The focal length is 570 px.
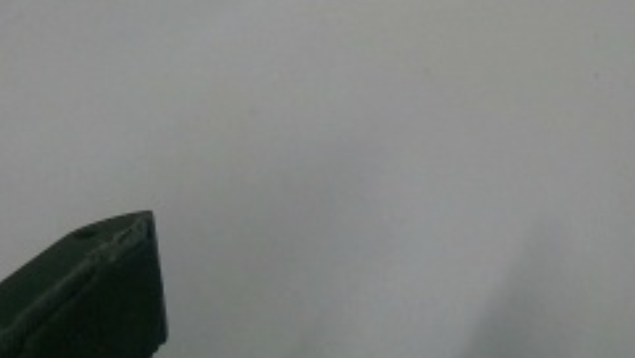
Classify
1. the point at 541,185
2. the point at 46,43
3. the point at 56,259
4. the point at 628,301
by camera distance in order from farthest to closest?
the point at 46,43, the point at 541,185, the point at 628,301, the point at 56,259

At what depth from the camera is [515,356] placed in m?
0.136

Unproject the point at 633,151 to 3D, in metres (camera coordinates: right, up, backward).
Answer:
(0.104, 0.009, -0.176)

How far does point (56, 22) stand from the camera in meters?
0.199

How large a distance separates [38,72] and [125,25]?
0.103 ft

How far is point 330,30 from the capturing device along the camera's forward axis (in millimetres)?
203

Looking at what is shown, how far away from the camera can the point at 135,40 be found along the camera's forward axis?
196 mm

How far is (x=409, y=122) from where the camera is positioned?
180 mm

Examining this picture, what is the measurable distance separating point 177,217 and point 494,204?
0.088 meters

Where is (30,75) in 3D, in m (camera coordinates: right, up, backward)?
(-0.086, 0.031, -0.185)

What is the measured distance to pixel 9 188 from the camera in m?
0.161

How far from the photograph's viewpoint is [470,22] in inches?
8.27

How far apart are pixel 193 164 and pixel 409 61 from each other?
0.081 m

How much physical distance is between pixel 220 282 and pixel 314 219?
3.0cm

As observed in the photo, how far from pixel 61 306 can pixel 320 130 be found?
11.5 centimetres

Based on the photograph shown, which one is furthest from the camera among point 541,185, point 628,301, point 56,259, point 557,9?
point 557,9

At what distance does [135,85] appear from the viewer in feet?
0.603

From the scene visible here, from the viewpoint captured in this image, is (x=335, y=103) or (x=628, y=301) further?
(x=335, y=103)

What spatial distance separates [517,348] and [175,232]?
93 mm

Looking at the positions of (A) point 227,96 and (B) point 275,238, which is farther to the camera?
(A) point 227,96

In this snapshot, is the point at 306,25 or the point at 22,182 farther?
the point at 306,25

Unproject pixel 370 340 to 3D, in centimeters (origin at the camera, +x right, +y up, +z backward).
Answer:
(1.3, -4.0, -13.8)

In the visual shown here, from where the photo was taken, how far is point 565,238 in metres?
0.156
